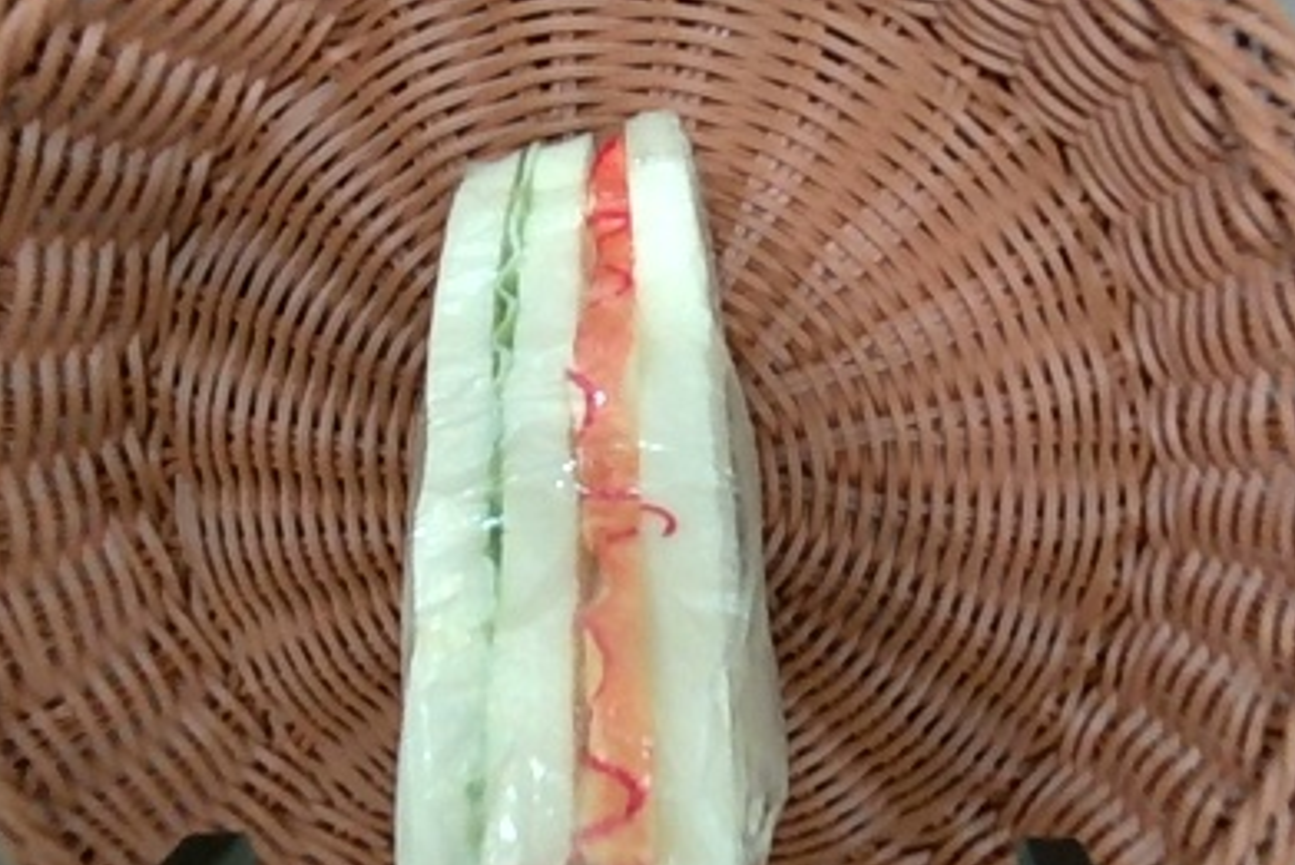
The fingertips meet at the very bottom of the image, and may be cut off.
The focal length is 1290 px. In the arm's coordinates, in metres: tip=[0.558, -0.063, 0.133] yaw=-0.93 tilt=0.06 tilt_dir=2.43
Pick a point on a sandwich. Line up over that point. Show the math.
Sandwich: at (571, 598)
Where the gripper would land: (659, 803)
Offset right in the picture: about -0.014 m
Offset up in the picture: about 0.024 m
Picture right, in the arm's axes = (cos(yaw), sin(yaw)) = (cos(-0.93), sin(-0.93)) = (0.598, -0.802)
Picture up, in the arm's axes = (-sin(yaw), cos(yaw)) = (0.802, 0.598)
Move = offset right * picture right + offset up * picture up = -0.014 * (0.598, -0.802) + 0.024 * (0.802, 0.598) = (0.011, 0.026) m
New position = tip + move = (0.558, -0.063) + (0.011, 0.026) = (0.569, -0.037) m
Distance to move = sqrt(0.011^2 + 0.026^2) = 0.028 m
Lined up before the move (within 0.02 m)? 0.028 >= 0.02, so no
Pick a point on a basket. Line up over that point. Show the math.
Basket: at (1101, 296)
Where the gripper would land: (659, 803)
Offset right in the picture: about 0.082 m
Offset up in the picture: about 0.063 m
Picture right, in the arm's axes = (cos(yaw), sin(yaw)) = (cos(-0.93), sin(-0.93)) = (0.598, -0.802)
Picture up, in the arm's axes = (-sin(yaw), cos(yaw)) = (0.802, 0.598)
Move = offset right * picture right + offset up * picture up = 0.082 * (0.598, -0.802) + 0.063 * (0.802, 0.598) = (0.100, -0.028) m
New position = tip + move = (0.558, -0.063) + (0.100, -0.028) = (0.658, -0.091) m
Distance to move = sqrt(0.100^2 + (-0.028)^2) = 0.104 m
Lined up before the move (within 0.02 m)? 0.104 >= 0.02, so no
